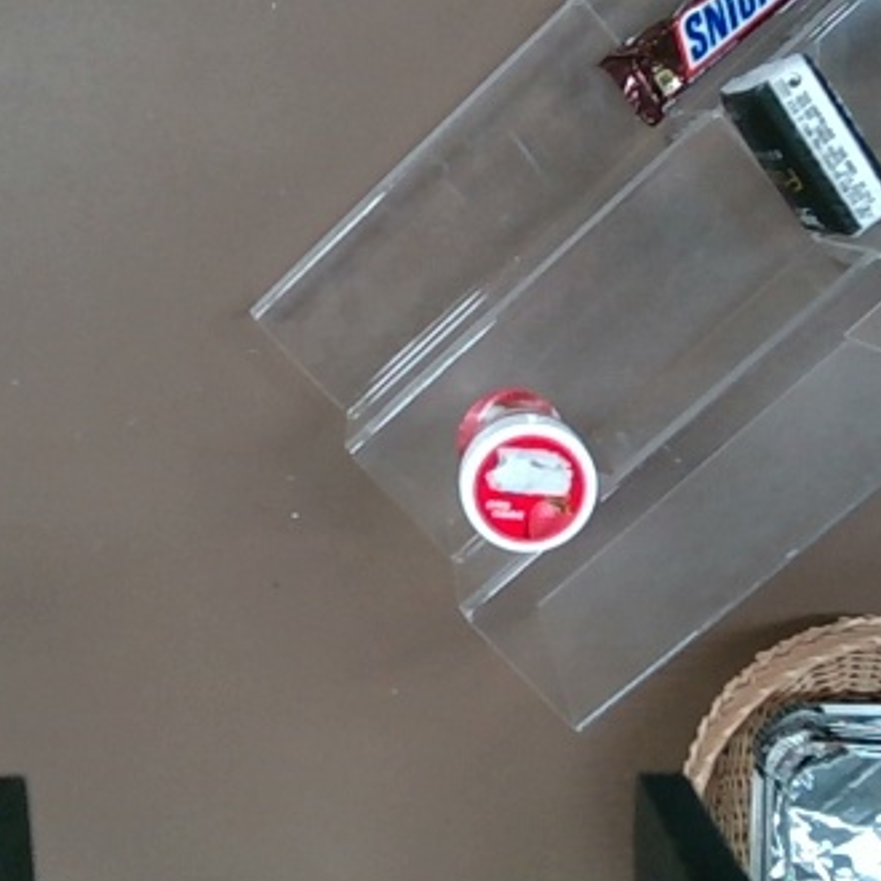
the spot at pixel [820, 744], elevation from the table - 8.4 centimetres.
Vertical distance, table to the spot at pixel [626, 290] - 8.1 centimetres.
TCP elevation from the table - 42.9 centimetres.
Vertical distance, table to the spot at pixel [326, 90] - 0.0 centimetres.
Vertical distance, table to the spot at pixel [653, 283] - 8.0 centimetres.
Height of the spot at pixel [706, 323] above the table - 7.7 centimetres.
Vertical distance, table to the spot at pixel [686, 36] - 4.8 centimetres.
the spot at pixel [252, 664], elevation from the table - 0.0 centimetres.
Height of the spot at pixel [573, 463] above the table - 17.1 centimetres.
